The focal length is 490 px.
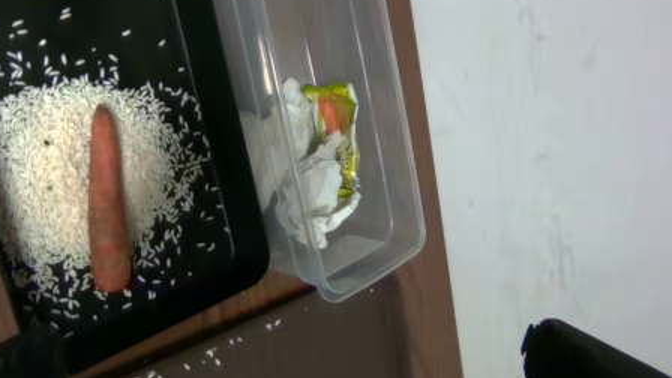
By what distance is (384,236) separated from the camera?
45.9 centimetres

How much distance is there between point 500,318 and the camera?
61.7 cm

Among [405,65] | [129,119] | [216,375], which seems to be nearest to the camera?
[129,119]

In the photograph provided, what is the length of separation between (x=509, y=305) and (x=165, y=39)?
1.590 feet

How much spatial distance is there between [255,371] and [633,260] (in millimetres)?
375

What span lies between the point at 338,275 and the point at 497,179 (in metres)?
0.256

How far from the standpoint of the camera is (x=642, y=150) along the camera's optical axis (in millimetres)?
467

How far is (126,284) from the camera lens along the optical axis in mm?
334

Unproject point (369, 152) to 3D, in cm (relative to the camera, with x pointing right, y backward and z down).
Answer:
(2.9, -44.7, -3.4)

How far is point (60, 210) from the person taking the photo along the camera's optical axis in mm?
319

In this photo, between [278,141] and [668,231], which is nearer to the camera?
[278,141]

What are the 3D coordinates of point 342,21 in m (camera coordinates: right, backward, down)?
(0.005, -0.430, -0.148)

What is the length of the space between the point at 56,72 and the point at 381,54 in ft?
0.829

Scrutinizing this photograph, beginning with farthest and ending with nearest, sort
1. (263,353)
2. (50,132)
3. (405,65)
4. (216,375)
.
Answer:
(405,65), (263,353), (216,375), (50,132)

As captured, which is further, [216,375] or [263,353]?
[263,353]

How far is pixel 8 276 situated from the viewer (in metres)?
0.299

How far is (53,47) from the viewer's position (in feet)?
1.031

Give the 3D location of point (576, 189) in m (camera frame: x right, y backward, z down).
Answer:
(0.242, -0.515, 0.000)

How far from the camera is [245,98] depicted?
0.368 metres

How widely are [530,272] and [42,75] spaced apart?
0.522 metres

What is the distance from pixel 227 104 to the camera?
374 millimetres

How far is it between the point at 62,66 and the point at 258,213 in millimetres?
180
